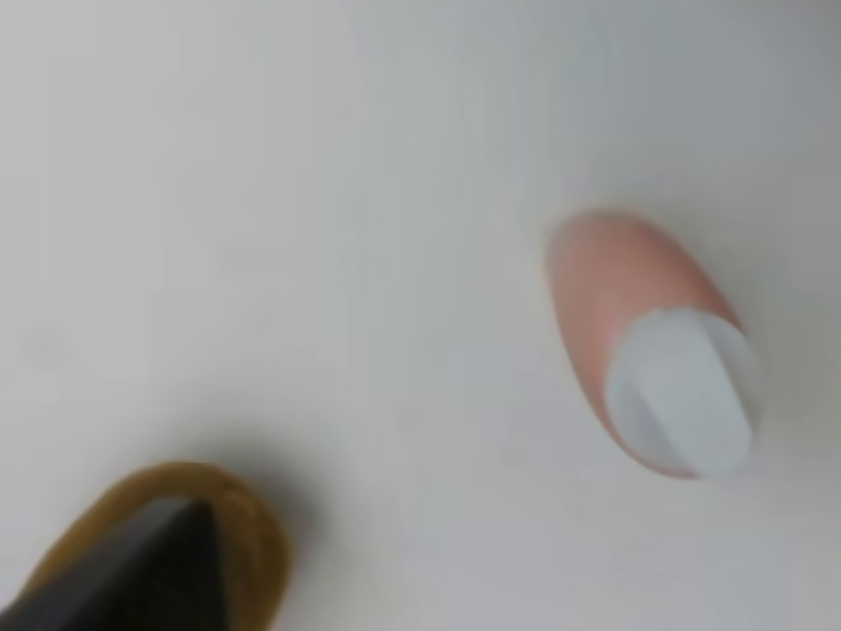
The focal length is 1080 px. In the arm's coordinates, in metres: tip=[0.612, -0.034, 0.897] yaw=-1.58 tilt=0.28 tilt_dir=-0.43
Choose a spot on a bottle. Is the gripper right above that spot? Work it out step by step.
Bottle: at (655, 352)
Going straight down, the gripper lands at: (496, 289)
Gap right in the picture ≈ 0.024 m
Gap up in the picture ≈ 0.003 m
Picture right, in the arm's axes = (cos(yaw), sin(yaw)) = (cos(-1.58), sin(-1.58)) = (-0.009, -1.000)
Picture up, in the arm's axes = (-sin(yaw), cos(yaw)) = (1.000, -0.009)
Move = gap right · picture right + gap up · picture up = 0.024 · (-0.009, -1.000) + 0.003 · (1.000, -0.009) = (0.003, -0.024) m
Goal = tip + move = (0.612, -0.034) + (0.003, -0.024) = (0.615, -0.058) m
Length of the move = √(0.003² + (-0.024)²) = 0.024 m
Lined up (within 0.02 m)? 0.024 ≥ 0.02, so no
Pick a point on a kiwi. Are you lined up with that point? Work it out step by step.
Kiwi: at (259, 553)
Going straight down, the gripper lands at: (496, 289)
Gap right in the picture ≈ -0.059 m
Gap up in the picture ≈ -0.058 m
Picture right, in the arm's axes = (cos(yaw), sin(yaw)) = (cos(-1.58), sin(-1.58)) = (-0.009, -1.000)
Picture up, in the arm's axes = (-sin(yaw), cos(yaw)) = (1.000, -0.009)
Move = gap right · picture right + gap up · picture up = -0.059 · (-0.009, -1.000) + (-0.058) · (1.000, -0.009) = (-0.057, 0.060) m
Goal = tip + move = (0.612, -0.034) + (-0.057, 0.060) = (0.555, 0.026) m
Length of the move = √((-0.057)² + 0.060²) = 0.083 m
Lined up (within 0.02 m)? 0.083 ≥ 0.02, so no
